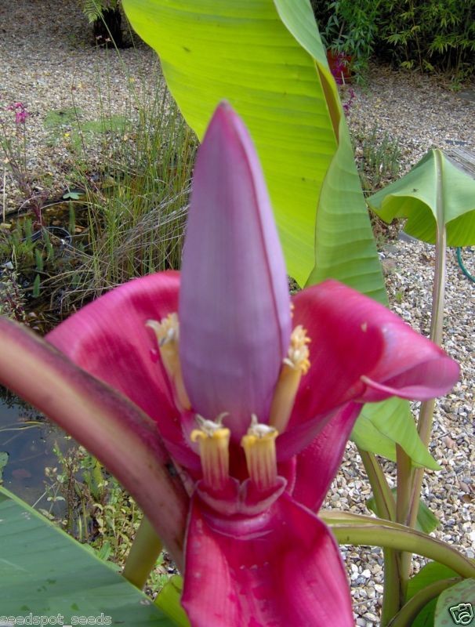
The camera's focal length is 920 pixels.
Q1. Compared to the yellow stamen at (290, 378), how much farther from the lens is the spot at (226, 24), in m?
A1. 0.138

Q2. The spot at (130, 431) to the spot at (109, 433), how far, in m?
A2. 0.009

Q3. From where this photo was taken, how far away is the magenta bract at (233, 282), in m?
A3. 0.348

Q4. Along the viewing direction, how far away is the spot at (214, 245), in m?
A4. 0.347

